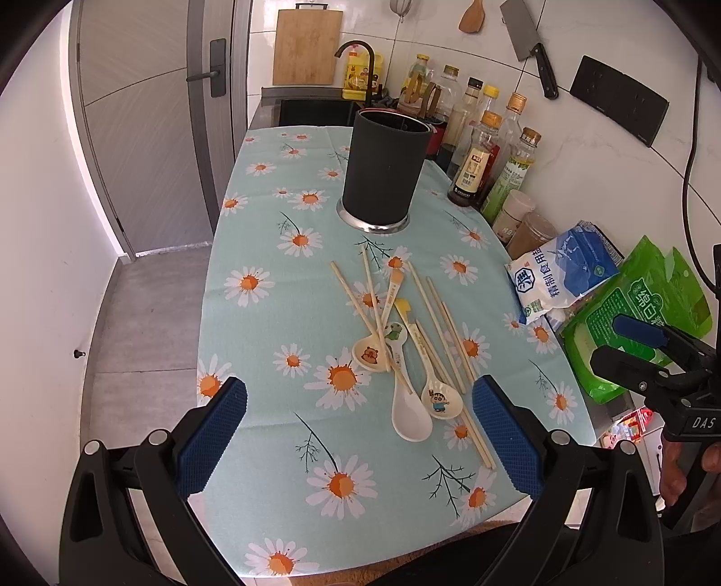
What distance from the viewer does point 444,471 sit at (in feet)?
0.735

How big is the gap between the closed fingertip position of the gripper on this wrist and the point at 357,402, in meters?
0.141

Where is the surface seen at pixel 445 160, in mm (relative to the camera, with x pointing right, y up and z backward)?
(196, 333, -576)

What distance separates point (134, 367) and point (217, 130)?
119.3 centimetres

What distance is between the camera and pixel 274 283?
32.6cm

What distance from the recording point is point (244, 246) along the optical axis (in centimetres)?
35.4

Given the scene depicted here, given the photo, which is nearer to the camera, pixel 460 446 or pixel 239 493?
pixel 239 493

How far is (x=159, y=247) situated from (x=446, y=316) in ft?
5.716

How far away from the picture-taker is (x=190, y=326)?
3.928 feet

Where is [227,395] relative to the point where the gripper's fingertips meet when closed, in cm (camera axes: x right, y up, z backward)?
(-5.0, 0.0, 3.9)

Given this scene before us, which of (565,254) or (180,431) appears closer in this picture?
(180,431)

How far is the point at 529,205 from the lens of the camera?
0.385 metres

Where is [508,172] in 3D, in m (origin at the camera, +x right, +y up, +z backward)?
(0.260, 0.230, -0.408)

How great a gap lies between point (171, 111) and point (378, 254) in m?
1.244

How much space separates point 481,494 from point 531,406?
0.127 metres

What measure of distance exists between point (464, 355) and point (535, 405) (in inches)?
4.64

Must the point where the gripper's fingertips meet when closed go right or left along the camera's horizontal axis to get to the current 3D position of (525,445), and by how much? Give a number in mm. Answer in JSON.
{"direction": "right", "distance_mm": 50}

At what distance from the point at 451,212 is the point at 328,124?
33.31 inches

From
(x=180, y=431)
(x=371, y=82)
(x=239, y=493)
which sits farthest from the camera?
(x=371, y=82)

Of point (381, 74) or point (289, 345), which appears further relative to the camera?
point (381, 74)

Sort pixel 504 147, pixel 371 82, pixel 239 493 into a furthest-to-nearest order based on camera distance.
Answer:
pixel 371 82 → pixel 504 147 → pixel 239 493

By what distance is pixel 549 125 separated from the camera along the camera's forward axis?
335 millimetres

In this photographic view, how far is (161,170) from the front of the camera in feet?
3.311

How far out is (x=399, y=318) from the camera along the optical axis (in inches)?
12.76

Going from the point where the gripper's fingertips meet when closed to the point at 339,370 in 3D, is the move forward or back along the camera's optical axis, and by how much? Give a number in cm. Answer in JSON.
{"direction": "forward", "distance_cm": 14.3}

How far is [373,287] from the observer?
345 millimetres

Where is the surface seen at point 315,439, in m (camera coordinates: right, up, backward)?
(-0.042, -0.125, -0.229)
